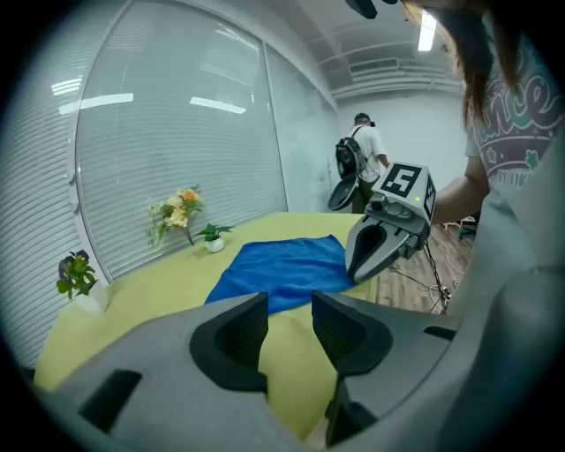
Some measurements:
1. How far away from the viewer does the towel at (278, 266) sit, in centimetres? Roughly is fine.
29 cm
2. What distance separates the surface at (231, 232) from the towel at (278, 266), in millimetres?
372 mm
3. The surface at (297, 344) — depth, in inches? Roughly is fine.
5 in
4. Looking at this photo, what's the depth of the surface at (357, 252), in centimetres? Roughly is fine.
19 cm
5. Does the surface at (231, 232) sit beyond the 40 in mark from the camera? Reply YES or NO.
NO
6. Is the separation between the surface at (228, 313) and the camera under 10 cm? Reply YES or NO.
YES
